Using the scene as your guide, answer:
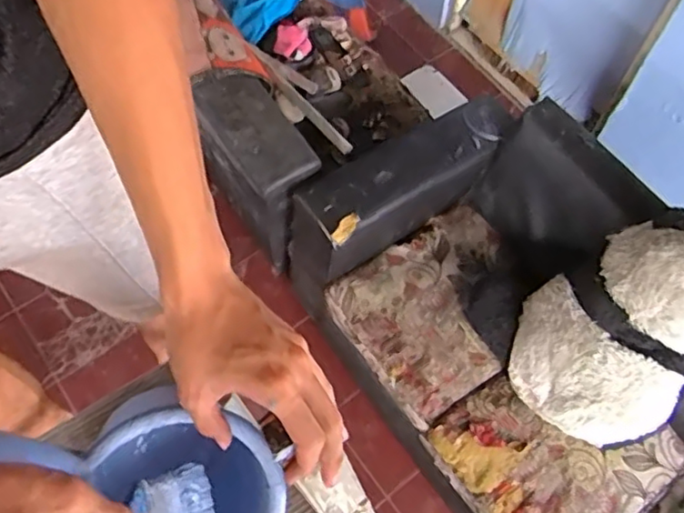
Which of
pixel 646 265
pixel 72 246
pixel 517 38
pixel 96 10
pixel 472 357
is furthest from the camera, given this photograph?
pixel 517 38

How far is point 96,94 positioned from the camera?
318 millimetres

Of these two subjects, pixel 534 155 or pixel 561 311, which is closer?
pixel 561 311

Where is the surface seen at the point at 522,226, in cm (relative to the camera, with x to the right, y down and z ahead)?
(51.6, -8.7, 178.1)

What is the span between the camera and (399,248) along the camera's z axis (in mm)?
1884

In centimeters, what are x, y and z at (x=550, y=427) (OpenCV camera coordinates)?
(54.3, 44.3, 161.8)

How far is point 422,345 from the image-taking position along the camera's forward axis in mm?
1688

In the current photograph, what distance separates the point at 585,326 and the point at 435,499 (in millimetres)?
737

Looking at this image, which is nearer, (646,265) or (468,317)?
(646,265)

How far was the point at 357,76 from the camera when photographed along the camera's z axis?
206.7 centimetres

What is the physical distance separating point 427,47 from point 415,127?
98.0 cm

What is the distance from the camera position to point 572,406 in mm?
1527

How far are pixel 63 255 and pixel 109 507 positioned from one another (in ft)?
0.913

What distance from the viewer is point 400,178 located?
71.47 inches

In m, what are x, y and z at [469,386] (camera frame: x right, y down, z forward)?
(0.347, 0.352, 1.697)

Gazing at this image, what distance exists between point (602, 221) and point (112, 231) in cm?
135.1

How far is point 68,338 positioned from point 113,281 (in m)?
1.690

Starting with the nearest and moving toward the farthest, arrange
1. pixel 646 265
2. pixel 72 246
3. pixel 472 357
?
pixel 72 246 → pixel 646 265 → pixel 472 357

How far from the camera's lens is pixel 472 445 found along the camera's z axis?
1608mm

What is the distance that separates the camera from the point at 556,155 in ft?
5.599

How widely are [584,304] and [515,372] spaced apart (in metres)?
0.256

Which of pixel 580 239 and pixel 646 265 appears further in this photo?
pixel 580 239

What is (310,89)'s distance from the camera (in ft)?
6.455
